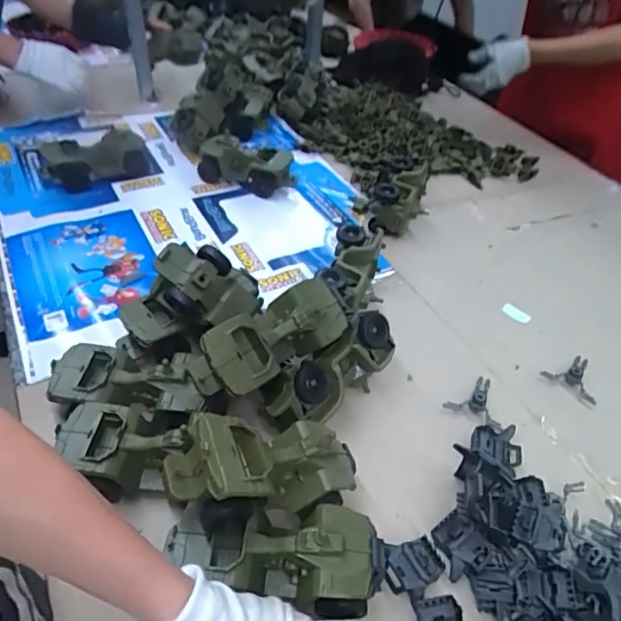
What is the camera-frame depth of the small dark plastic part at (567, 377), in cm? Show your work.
Opposite edges: (539, 372), (595, 405)
Real size across the line of sight ≈ 9.0 cm
Apparent size = √((595 − 539)² + (405 − 372)²) = 65 px
Focal length ≈ 520 px
Depth = focal length × real size ÷ apparent size = 520 × 9.0 ÷ 65 = 72.0 cm
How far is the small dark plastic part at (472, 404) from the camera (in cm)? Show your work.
Opposite edges: (442, 403), (502, 429)
Real size across the line of sight ≈ 8.4 cm
Apparent size = √((502 − 442)² + (429 − 403)²) = 65 px
Depth = focal length × real size ÷ apparent size = 520 × 8.4 ÷ 65 = 67.2 cm
